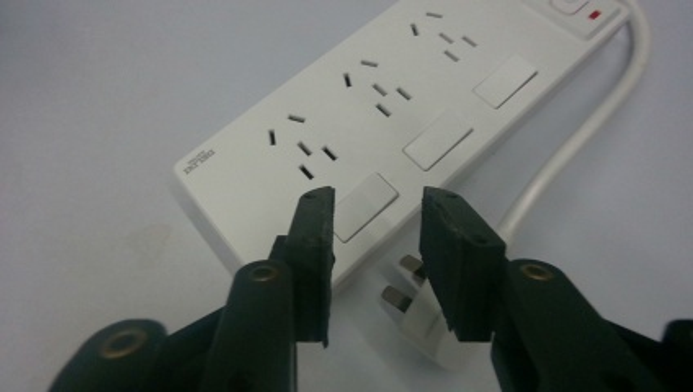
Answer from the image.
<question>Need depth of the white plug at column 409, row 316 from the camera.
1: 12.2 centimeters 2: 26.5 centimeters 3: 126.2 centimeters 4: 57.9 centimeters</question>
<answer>1</answer>
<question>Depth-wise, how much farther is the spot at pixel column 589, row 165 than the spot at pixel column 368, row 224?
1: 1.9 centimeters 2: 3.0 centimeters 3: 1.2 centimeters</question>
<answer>2</answer>
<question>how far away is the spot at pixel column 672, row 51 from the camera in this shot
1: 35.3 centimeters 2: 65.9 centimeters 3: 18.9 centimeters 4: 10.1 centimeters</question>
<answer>3</answer>
